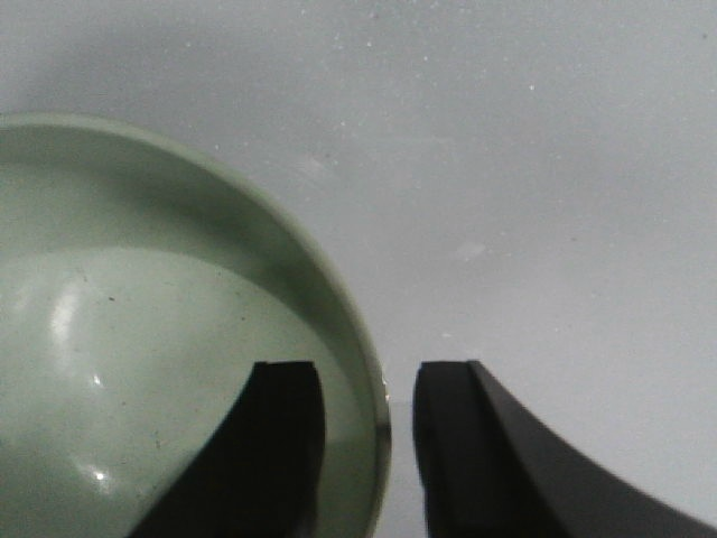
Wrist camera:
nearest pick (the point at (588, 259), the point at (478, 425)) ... point at (478, 425)
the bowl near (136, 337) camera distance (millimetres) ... 175
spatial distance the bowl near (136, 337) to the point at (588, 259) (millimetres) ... 141
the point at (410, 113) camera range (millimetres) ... 161
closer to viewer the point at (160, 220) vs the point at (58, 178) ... point at (58, 178)
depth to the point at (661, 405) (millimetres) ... 170
